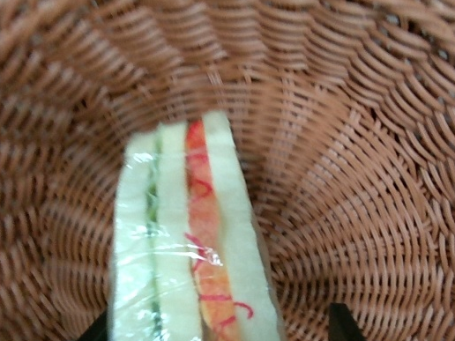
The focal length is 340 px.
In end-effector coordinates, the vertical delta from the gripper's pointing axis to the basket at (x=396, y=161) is 2.7 inches up.
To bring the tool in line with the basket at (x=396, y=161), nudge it right.
